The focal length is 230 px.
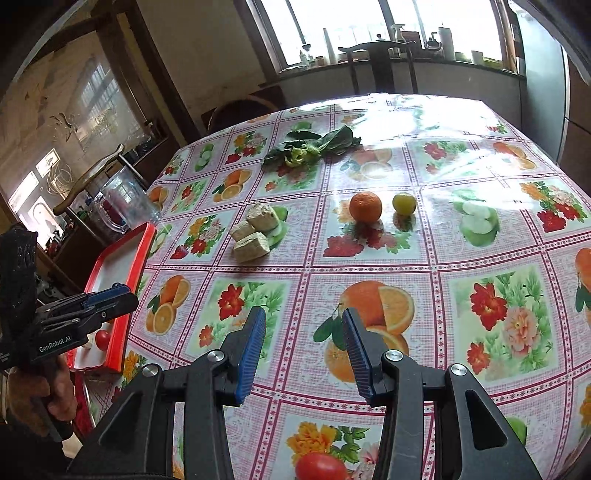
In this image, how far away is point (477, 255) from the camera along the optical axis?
0.166m

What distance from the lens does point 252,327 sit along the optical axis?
0.098 meters

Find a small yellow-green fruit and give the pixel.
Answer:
[405,203]

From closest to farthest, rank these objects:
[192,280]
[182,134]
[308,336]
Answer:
[308,336], [192,280], [182,134]

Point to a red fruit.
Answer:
(319, 465)

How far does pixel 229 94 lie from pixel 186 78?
1.456 ft

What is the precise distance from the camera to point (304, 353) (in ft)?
0.566

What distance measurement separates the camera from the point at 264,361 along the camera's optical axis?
0.176 metres

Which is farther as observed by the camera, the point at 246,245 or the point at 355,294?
the point at 246,245

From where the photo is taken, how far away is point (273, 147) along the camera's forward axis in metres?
0.416

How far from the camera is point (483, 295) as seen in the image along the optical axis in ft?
0.472

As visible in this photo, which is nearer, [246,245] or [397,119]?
[246,245]

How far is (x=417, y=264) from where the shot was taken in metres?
0.190

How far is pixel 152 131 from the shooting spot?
3.978 feet

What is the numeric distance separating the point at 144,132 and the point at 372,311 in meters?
1.805

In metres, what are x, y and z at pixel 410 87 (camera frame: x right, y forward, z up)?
(0.650, 0.963, 0.991)

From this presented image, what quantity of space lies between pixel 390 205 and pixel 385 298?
0.121 m

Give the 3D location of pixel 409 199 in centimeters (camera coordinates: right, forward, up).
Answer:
(11.4, 21.6, 5.8)

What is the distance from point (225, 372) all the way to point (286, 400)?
0.343ft
